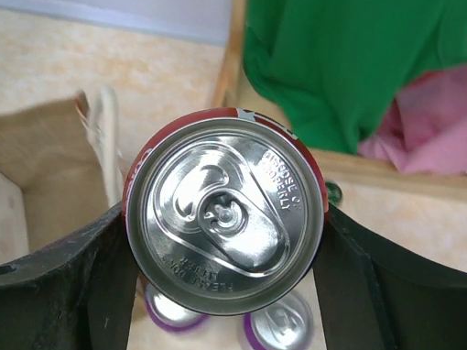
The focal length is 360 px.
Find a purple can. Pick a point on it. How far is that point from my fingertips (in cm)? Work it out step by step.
Where the fingertips would meet: at (230, 203), depth: about 14.9 cm
Purple can: at (277, 332), depth: about 30.8 cm
Forward = object depth - fingertip depth = 30.8 - 14.9 = 15.9 cm
Right of the fingertips: about 3.7 cm
Down from the fingertips: about 13.3 cm
Straight-line distance = sqrt(forward^2 + right^2 + down^2) = sqrt(15.9^2 + 3.7^2 + 13.3^2) = 21.1 cm
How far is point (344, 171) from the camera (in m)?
0.49
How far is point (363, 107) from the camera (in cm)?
39.7
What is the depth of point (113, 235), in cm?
10.3
